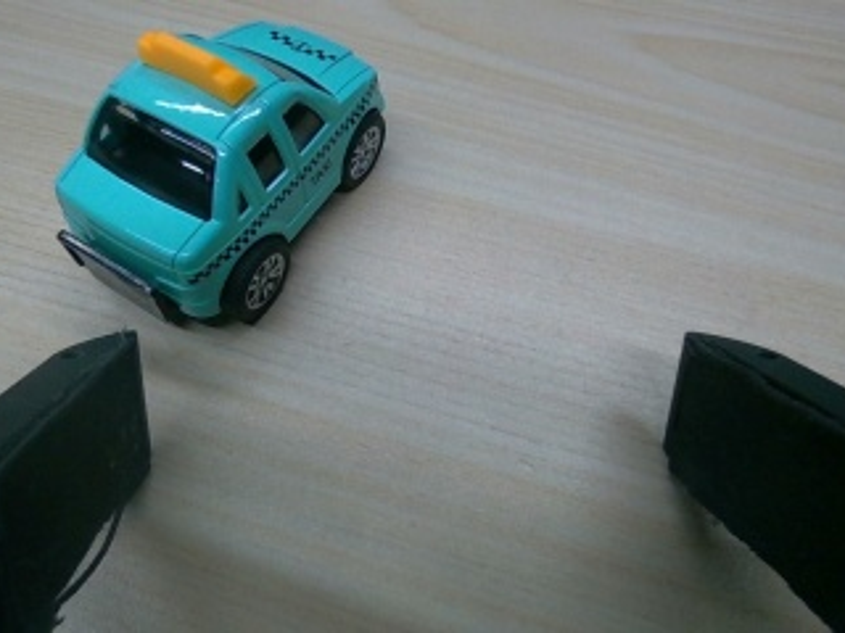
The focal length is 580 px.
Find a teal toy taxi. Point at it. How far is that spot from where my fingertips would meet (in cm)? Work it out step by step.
Where the fingertips would meet: pixel (400, 349), depth ≈ 11.2 cm
Teal toy taxi: pixel (238, 130), depth ≈ 9.0 cm
Forward = object depth − fingertip depth = 9.0 − 11.2 = -2.2 cm
Right of the fingertips ≈ -2.7 cm
Down from the fingertips ≈ -3.6 cm
Distance = √(forward² + right² + down²) = √((-2.2)² + (-2.7)² + (-3.6)²) = 5.0 cm
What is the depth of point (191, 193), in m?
0.092
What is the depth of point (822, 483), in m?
0.061
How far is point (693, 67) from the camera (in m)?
0.144
